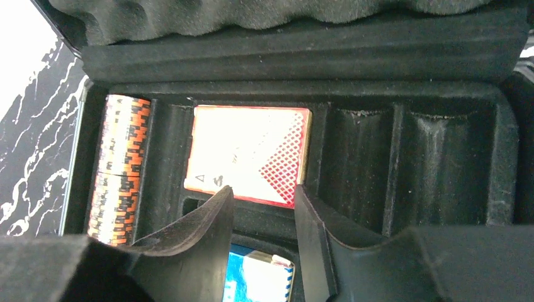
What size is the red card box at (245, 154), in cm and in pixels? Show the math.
Real span ≈ 6.5 cm
Opposite edges: (240, 199), (252, 107)
Apparent span = √((252 − 240)² + (199 − 107)²) = 93 px
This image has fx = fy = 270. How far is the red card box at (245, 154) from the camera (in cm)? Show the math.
Distance = focal length × real span ÷ apparent span = 270 × 6.5 ÷ 93 = 18.9 cm
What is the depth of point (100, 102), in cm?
24.8
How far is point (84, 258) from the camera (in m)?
0.03
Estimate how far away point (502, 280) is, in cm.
3.0
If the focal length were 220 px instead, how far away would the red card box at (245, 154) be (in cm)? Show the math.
Distance = focal length × real span ÷ apparent span = 220 × 6.5 ÷ 93 = 15.4 cm
